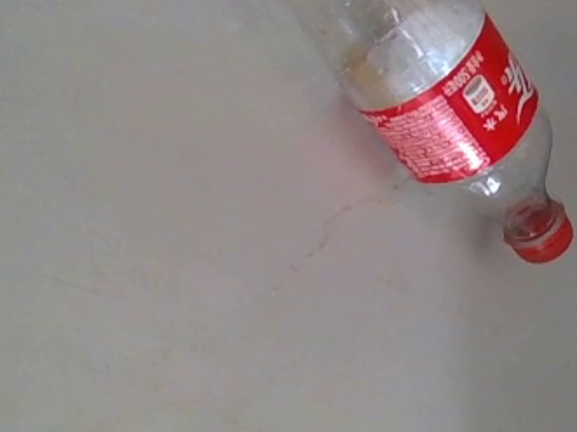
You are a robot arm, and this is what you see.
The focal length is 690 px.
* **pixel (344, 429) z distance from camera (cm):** 27.9
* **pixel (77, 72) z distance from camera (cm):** 21.3
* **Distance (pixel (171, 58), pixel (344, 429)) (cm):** 16.1
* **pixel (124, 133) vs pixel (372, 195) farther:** pixel (372, 195)
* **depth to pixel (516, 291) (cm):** 37.2
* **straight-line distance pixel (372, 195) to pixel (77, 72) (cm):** 13.7
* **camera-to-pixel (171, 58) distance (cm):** 23.6
